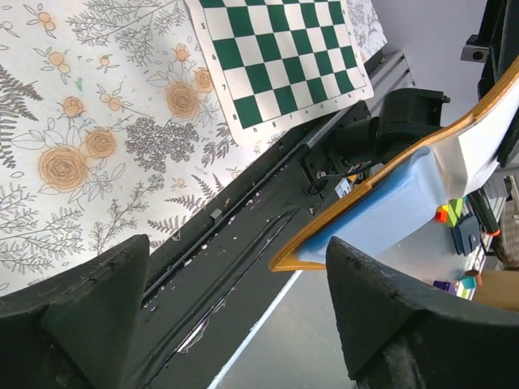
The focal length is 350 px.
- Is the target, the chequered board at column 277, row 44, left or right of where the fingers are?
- Right, no doubt.
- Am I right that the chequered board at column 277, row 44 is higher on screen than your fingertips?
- Yes.
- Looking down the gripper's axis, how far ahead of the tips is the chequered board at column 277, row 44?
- Approximately 39 centimeters.
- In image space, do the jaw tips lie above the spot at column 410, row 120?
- No.
